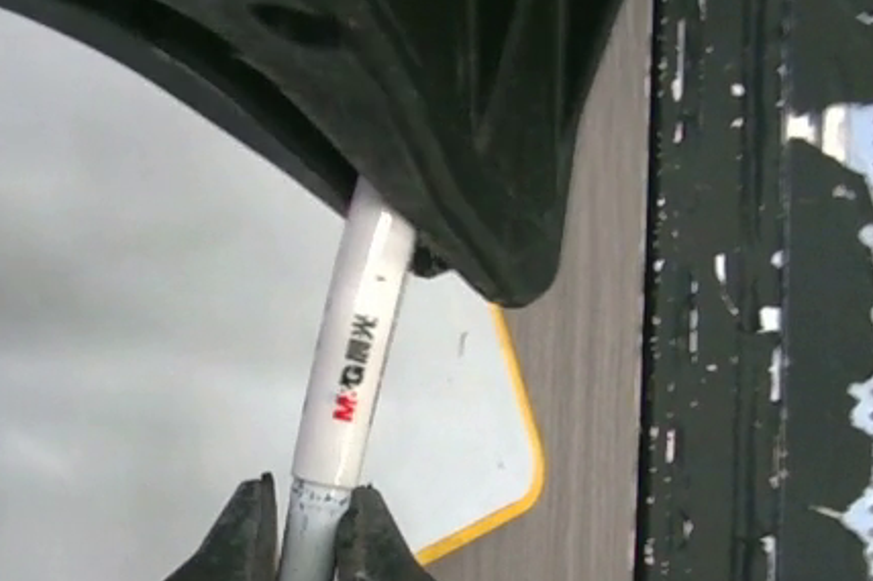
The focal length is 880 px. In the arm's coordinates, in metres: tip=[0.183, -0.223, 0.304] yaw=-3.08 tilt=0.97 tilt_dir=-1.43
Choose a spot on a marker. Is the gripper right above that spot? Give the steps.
Marker: at (349, 361)
Where the gripper would land: (375, 485)
Offset right in the picture ≈ 0.010 m, ignoring height (the point only appears left of the landing spot because of the viewpoint)
Offset up in the picture ≈ 0.020 m
Picture right, in the arm's axes = (cos(yaw), sin(yaw)) = (cos(-3.08), sin(-3.08)) = (-0.998, -0.062)
Picture up, in the arm's axes = (-sin(yaw), cos(yaw)) = (0.062, -0.998)
Move = offset right · picture right + offset up · picture up = 0.010 · (-0.998, -0.062) + 0.020 · (0.062, -0.998) = (-0.009, -0.021) m
New position = tip + move = (0.183, -0.223) + (-0.009, -0.021) = (0.174, -0.244) m
Distance to move = √((-0.009)² + (-0.021)²) = 0.023 m
Lined up (within 0.02 m)? 0.023 ≥ 0.02, so no
